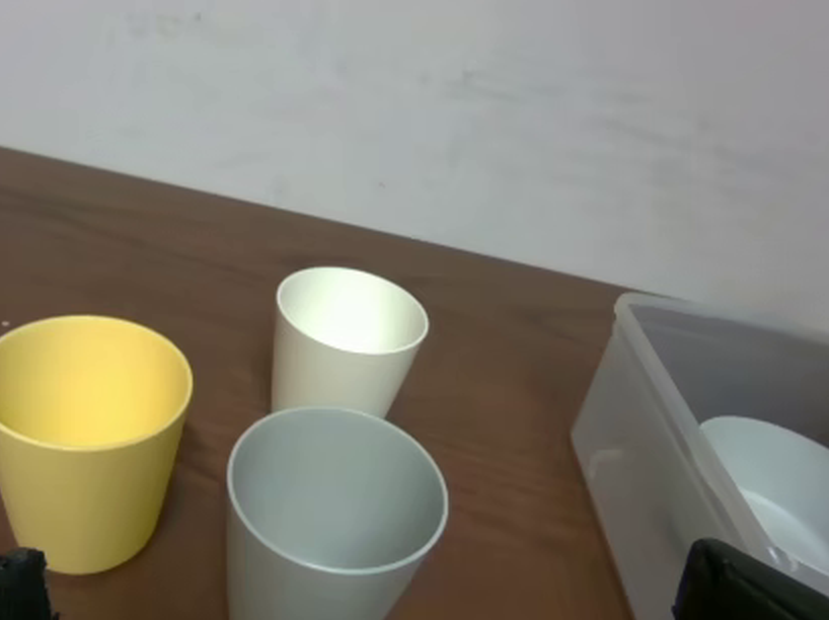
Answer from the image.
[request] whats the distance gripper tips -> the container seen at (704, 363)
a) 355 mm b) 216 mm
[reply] a)
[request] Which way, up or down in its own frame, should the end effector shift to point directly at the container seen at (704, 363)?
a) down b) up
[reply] a)
